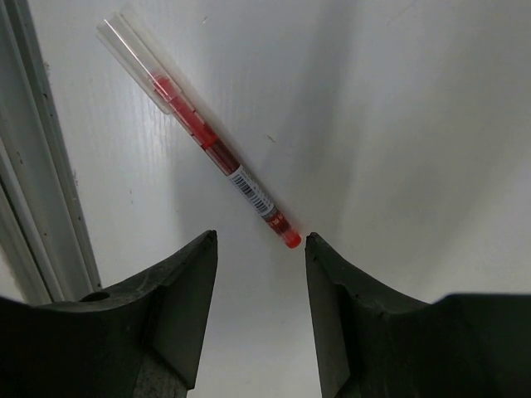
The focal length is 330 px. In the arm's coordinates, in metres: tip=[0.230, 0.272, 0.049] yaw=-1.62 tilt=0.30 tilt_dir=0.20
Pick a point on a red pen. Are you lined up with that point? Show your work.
Red pen: pixel (120, 32)
Where the gripper would land: (266, 203)
Offset right in the picture ≈ -0.062 m
Offset up in the picture ≈ 0.081 m
Picture right, in the arm's axes = (cos(yaw), sin(yaw)) = (cos(-1.62), sin(-1.62)) = (-0.049, -0.999)
Picture up, in the arm's axes = (-sin(yaw), cos(yaw)) = (0.999, -0.049)
Move = offset right · picture right + offset up · picture up = -0.062 · (-0.049, -0.999) + 0.081 · (0.999, -0.049) = (0.084, 0.058) m
Target = tip + move = (0.230, 0.272) + (0.084, 0.058) = (0.314, 0.330) m
Length of the move = √(0.084² + 0.058²) = 0.102 m
Lined up (within 0.02 m)? 0.102 ≥ 0.02, so no
